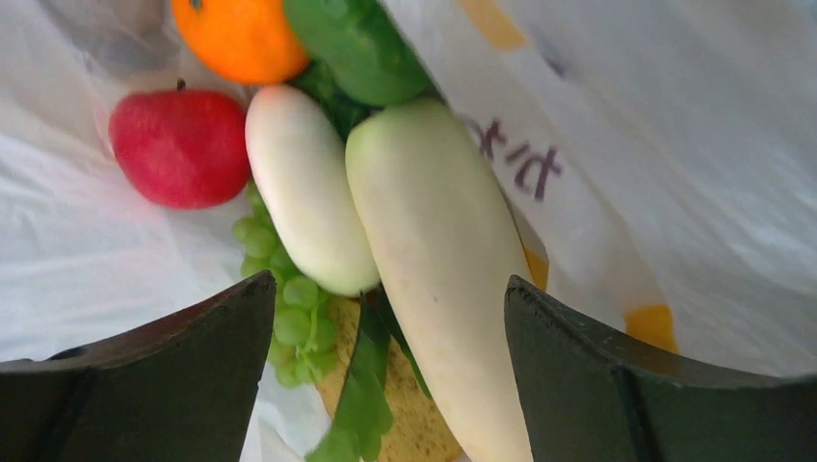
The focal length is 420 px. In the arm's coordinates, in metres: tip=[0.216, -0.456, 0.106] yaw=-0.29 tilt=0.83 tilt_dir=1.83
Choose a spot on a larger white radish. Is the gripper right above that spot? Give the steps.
Larger white radish: at (434, 261)
Where the gripper would land: (431, 261)
Gap right in the image ~ 0.001 m
Gap up in the image ~ 0.000 m
Image right, in the arm's axes = (cos(yaw), sin(yaw)) = (cos(-0.29), sin(-0.29)) = (0.958, -0.286)
Image up, in the arm's axes = (-sin(yaw), cos(yaw)) = (0.286, 0.958)
Move = gap right * image right + gap up * image up = 0.001 * (0.958, -0.286) + 0.000 * (0.286, 0.958) = (0.001, 0.000) m
Target = tip + move = (0.216, -0.456) + (0.001, 0.000) = (0.217, -0.456) m
Length of the move = sqrt(0.001**2 + 0.000**2) = 0.001 m
Lined up (within 0.02 m)? 0.001 < 0.02, so yes
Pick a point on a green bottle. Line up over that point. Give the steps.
Green bottle: at (362, 42)
Where the gripper would land: (431, 261)
Gap right in the image ~ -0.032 m
Gap up in the image ~ 0.090 m
Image right, in the arm's axes = (cos(yaw), sin(yaw)) = (cos(-0.29), sin(-0.29)) = (0.958, -0.286)
Image up, in the arm's axes = (-sin(yaw), cos(yaw)) = (0.286, 0.958)
Move = gap right * image right + gap up * image up = -0.032 * (0.958, -0.286) + 0.090 * (0.286, 0.958) = (-0.005, 0.095) m
Target = tip + move = (0.216, -0.456) + (-0.005, 0.095) = (0.211, -0.361) m
Length of the move = sqrt((-0.005)**2 + 0.095**2) = 0.095 m
Lined up to begin with (within 0.02 m)? 0.095 >= 0.02, so no
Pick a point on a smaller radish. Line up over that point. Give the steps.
Smaller radish: at (309, 188)
Where the gripper would land: (431, 261)
Gap right in the image ~ -0.077 m
Gap up in the image ~ 0.026 m
Image right, in the arm's axes = (cos(yaw), sin(yaw)) = (cos(-0.29), sin(-0.29)) = (0.958, -0.286)
Image up, in the arm's axes = (-sin(yaw), cos(yaw)) = (0.286, 0.958)
Move = gap right * image right + gap up * image up = -0.077 * (0.958, -0.286) + 0.026 * (0.286, 0.958) = (-0.066, 0.047) m
Target = tip + move = (0.216, -0.456) + (-0.066, 0.047) = (0.150, -0.409) m
Length of the move = sqrt((-0.066)**2 + 0.047**2) = 0.081 m
Lined up to begin with (within 0.02 m)? 0.081 >= 0.02, so no
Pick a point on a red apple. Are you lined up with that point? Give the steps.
Red apple: at (178, 143)
Where the gripper would land: (431, 261)
Gap right in the image ~ -0.154 m
Gap up in the image ~ 0.049 m
Image right, in the arm's axes = (cos(yaw), sin(yaw)) = (cos(-0.29), sin(-0.29)) = (0.958, -0.286)
Image up, in the arm's axes = (-sin(yaw), cos(yaw)) = (0.286, 0.958)
Move = gap right * image right + gap up * image up = -0.154 * (0.958, -0.286) + 0.049 * (0.286, 0.958) = (-0.134, 0.091) m
Target = tip + move = (0.216, -0.456) + (-0.134, 0.091) = (0.082, -0.365) m
Length of the move = sqrt((-0.134)**2 + 0.091**2) = 0.162 m
Lined up (within 0.02 m)? 0.162 >= 0.02, so no
